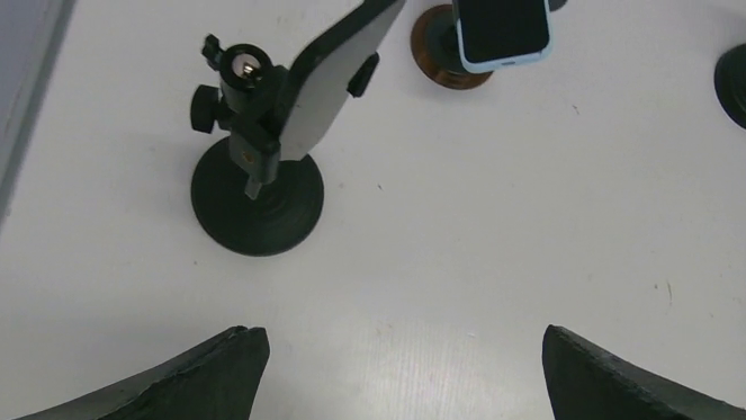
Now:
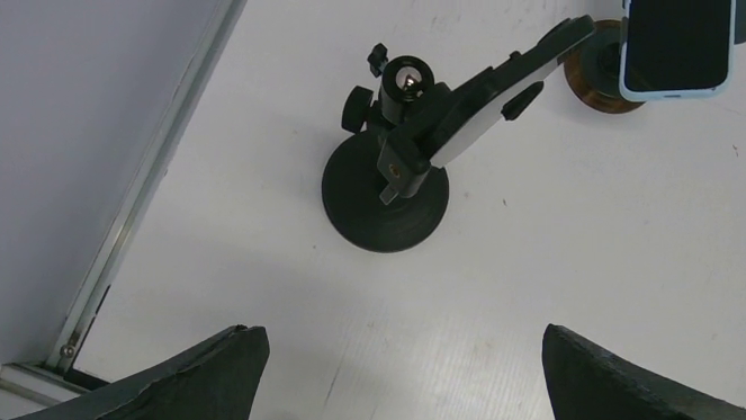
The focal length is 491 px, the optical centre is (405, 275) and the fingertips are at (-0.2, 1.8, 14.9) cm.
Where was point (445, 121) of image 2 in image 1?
[280, 95]
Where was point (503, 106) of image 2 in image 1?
[348, 84]
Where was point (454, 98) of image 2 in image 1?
[287, 74]
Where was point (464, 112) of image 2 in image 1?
[294, 82]
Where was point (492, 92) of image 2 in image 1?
[316, 59]
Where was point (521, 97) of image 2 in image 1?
[361, 72]
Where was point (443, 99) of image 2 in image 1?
[279, 73]
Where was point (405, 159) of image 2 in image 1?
[253, 142]
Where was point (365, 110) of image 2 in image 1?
[213, 108]
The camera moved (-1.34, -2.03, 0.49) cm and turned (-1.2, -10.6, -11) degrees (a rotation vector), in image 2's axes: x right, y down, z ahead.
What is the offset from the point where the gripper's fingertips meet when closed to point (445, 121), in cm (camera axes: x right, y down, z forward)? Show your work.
In image 1: (280, 95)
Lens distortion: small
With the camera's turn undone = (280, 95) rotated by (1.2, 10.6, 11) degrees = (409, 76)
Disparity in y = 76 − 121 = -45 px
Pixels from centre = 76 − 275 = -199 px
Depth = (focal length × move down − pixels from centre × move ahead) ÷ disparity = (491 × (-2.03) − (-199) × 0.49) ÷ (-45) = (-996.73 − (-97.51)) ÷ (-45) = -899.22 ÷ (-45) = 20.0 cm
Right of the camera = (x − centre x) × depth ÷ focal length = (445 − 405) × 20.0 ÷ 491 = 1.6 cm
Down from the camera = (y − centre y) × depth ÷ focal length = (121 − 275) × 20.0 ÷ 491 = -6.3 cm
Offset = (right, down, depth) − fingertips = (1.6, -6.3, 20.0) − (-0.2, 1.8, 14.9) = (1.8, -8.1, 5.1) cm
Between the fingers? no
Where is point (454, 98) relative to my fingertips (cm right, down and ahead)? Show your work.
In image 1: (287, 74)
Lens distortion: small
With the camera's turn undone = (287, 74) rotated by (1.2, 10.6, 11) degrees = (419, 56)
Disparity in y = 56 − 98 = -42 px
Pixels from centre = 56 − 275 = -219 px
Depth = (focal length × move down − pixels from centre × move ahead) ÷ disparity = (491 × (-2.03) − (-219) × 0.49) ÷ (-42) = (-996.73 − (-107.31)) ÷ (-42) = -889.42 ÷ (-42) = 21.2 cm
Right of the camera = (x − centre x) × depth ÷ focal length = (454 − 405) × 21.2 ÷ 491 = 2.1 cm
Down from the camera = (y − centre y) × depth ÷ focal length = (98 − 275) × 21.2 ÷ 491 = -7.6 cm
Offset = (right, down, depth) − fingertips = (2.1, -7.6, 21.2) − (-0.2, 1.8, 14.9) = (2.3, -9.4, 6.3) cm
Between the fingers? no
